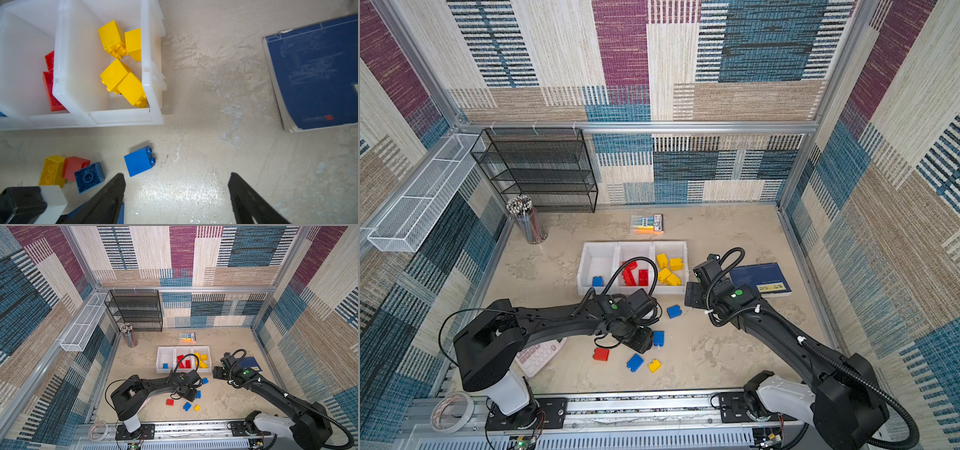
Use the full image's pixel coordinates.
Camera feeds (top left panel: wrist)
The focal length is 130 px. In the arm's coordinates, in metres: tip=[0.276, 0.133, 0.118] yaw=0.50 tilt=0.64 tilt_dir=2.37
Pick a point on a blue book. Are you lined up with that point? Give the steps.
Blue book: pixel (313, 77)
Going straight down, the gripper lands at: (190, 154)
Offset right in the image ≈ 0.163 m
Offset up in the image ≈ 0.098 m
Image right, in the arm's axes = (cos(yaw), sin(yaw)) = (cos(0.50), sin(0.50)) = (0.878, 0.479)
Image up, in the arm's axes = (-sin(yaw), cos(yaw)) = (-0.479, 0.878)
Move = offset right × image right + offset up × image up = 0.163 × (0.878, 0.479) + 0.098 × (-0.479, 0.878) = (0.096, 0.164) m
New position = tip + move = (0.276, 0.133) + (0.096, 0.164) = (0.372, 0.297) m
Length of the move = √(0.096² + 0.164²) = 0.190 m
Lined up (within 0.02 m)? 0.190 ≥ 0.02, so no
